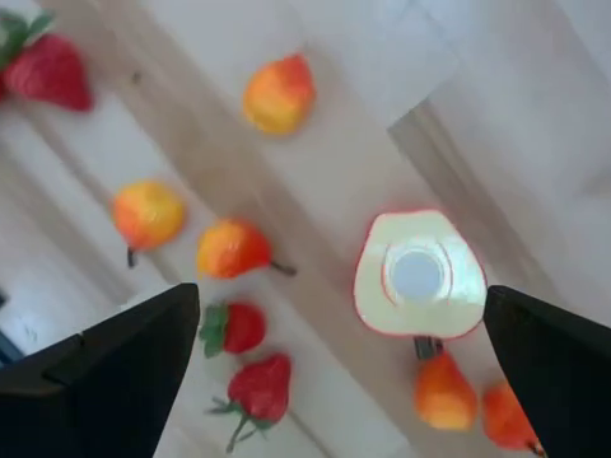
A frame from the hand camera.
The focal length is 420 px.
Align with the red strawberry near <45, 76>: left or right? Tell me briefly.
Left, judging by the image.
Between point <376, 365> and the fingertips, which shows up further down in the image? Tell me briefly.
Point <376, 365> is further down in the image.
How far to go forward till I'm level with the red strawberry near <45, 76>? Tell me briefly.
Roughly 8.7 centimetres.
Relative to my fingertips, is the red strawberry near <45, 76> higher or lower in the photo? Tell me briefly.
The red strawberry near <45, 76> is higher in the photo.
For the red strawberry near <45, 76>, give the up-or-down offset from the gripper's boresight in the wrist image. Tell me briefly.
Target offset 5.6 centimetres up.
